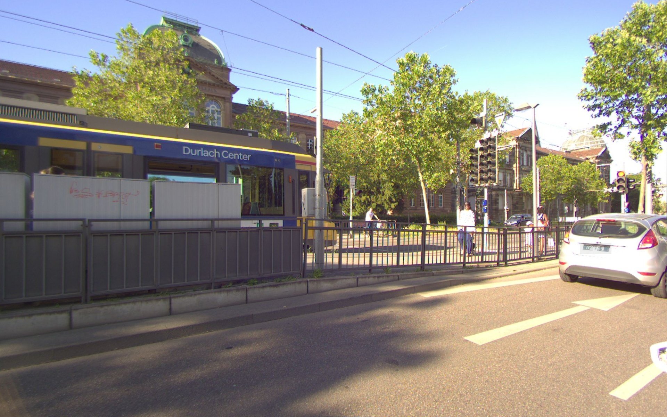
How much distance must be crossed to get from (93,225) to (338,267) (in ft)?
13.5

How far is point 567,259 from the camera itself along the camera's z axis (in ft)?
22.4

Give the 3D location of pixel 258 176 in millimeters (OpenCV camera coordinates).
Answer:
(-2420, -1050, 10631)

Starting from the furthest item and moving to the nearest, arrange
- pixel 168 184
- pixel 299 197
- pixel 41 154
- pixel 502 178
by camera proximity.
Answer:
pixel 502 178, pixel 41 154, pixel 299 197, pixel 168 184

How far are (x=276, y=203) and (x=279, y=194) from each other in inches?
9.6

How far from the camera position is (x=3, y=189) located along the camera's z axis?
3.63 meters

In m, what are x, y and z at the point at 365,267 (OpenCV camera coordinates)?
(0.54, 0.97, 6.21)

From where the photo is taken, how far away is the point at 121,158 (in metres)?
7.28

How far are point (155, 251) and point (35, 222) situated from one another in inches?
48.8

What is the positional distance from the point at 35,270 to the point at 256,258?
2.50 m

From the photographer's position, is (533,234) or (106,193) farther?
(533,234)

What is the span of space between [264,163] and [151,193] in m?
4.84

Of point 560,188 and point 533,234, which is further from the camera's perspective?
point 560,188

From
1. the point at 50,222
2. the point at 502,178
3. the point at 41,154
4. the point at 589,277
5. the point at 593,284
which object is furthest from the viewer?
the point at 502,178

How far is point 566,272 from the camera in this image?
7.17 metres

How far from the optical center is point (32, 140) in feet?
21.2

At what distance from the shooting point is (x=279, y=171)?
30.8 feet

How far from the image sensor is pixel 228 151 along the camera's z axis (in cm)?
857

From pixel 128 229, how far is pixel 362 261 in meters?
4.84

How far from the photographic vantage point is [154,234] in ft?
14.2

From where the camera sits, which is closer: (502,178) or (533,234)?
(533,234)

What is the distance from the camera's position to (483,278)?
7.23m

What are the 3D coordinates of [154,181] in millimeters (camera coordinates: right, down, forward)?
(-2349, -362, 4433)
